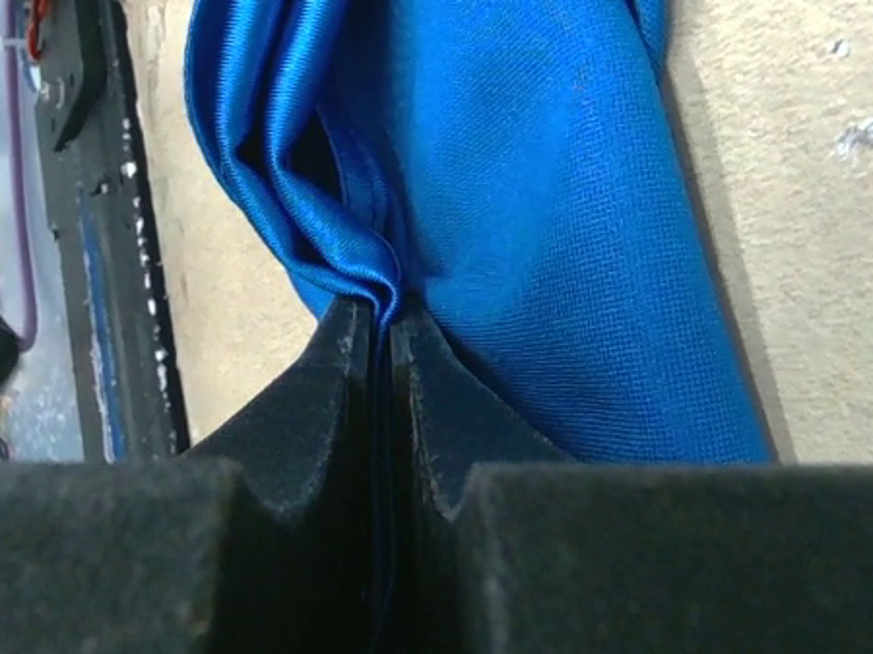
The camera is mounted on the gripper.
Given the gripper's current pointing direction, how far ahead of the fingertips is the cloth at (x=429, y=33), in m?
0.028 m
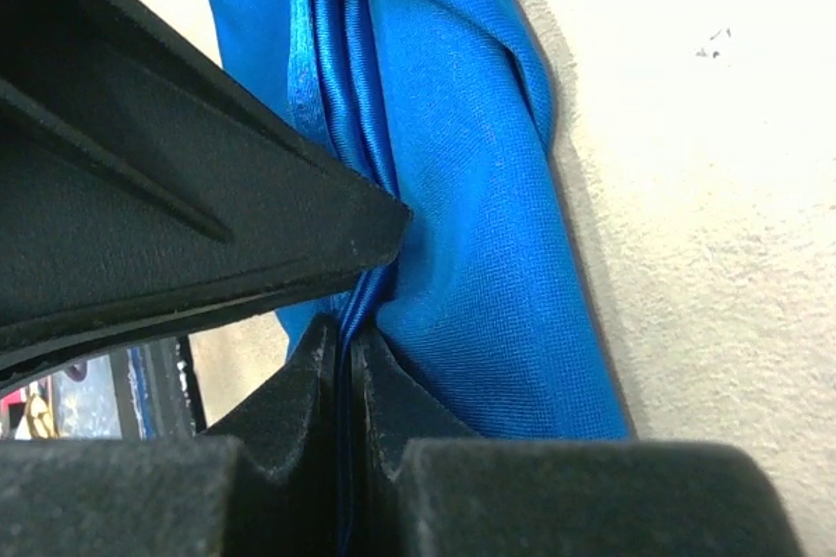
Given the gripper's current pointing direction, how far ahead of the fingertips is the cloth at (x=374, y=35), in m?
0.042 m
